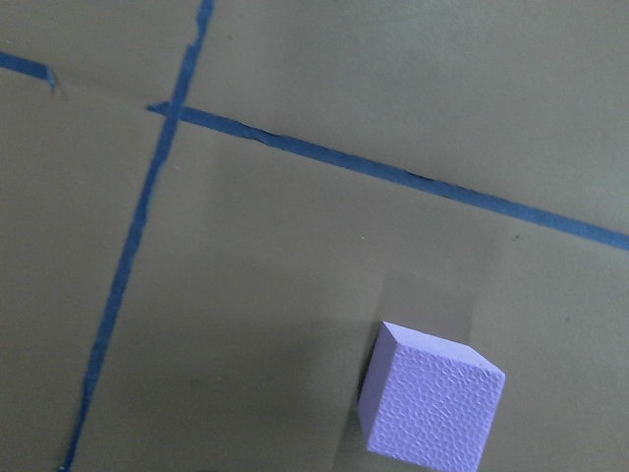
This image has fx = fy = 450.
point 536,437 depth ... 11.9 in
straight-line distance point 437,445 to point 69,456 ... 9.6 in
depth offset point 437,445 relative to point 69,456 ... -2.5 in
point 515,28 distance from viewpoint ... 11.8 in
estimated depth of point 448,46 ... 11.8 in
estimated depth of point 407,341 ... 10.1 in
